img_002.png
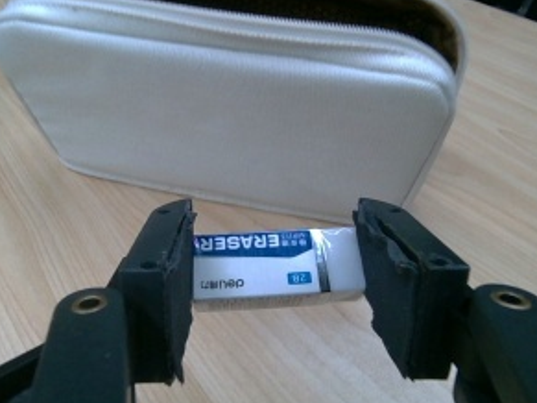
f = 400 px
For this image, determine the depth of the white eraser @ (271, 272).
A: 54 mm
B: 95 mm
B: 95 mm
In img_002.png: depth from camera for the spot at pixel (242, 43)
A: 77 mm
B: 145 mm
B: 145 mm
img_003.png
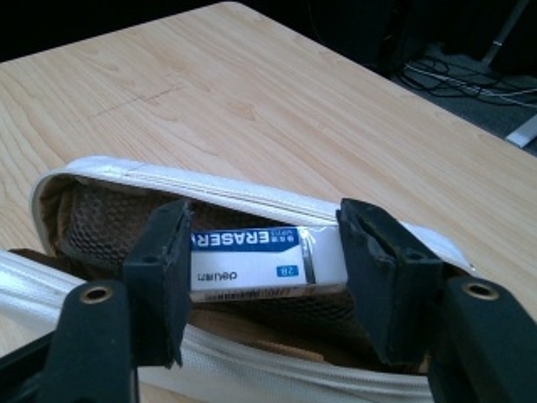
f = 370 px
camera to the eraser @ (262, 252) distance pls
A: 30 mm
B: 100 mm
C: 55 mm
B: 100 mm
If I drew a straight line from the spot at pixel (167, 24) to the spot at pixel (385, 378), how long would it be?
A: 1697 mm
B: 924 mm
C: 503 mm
C: 503 mm
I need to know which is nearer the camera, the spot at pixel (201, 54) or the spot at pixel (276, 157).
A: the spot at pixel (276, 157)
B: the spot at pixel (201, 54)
A: the spot at pixel (276, 157)
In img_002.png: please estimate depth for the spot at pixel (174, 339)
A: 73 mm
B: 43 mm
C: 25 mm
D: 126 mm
A: 73 mm
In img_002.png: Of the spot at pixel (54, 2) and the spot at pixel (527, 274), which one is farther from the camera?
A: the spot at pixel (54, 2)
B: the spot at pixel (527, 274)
B: the spot at pixel (527, 274)
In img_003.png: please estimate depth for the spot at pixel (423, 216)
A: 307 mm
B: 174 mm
A: 307 mm
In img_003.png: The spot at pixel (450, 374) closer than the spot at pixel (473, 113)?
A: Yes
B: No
A: Yes
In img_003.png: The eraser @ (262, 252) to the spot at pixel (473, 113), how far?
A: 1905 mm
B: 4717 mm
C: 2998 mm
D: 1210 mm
A: 1905 mm
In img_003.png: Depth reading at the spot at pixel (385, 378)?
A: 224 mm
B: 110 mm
B: 110 mm
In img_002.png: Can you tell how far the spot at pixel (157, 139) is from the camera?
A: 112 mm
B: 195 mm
B: 195 mm
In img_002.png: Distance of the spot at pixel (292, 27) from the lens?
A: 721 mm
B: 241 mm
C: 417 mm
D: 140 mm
D: 140 mm
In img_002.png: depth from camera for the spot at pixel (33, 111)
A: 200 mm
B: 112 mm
A: 200 mm
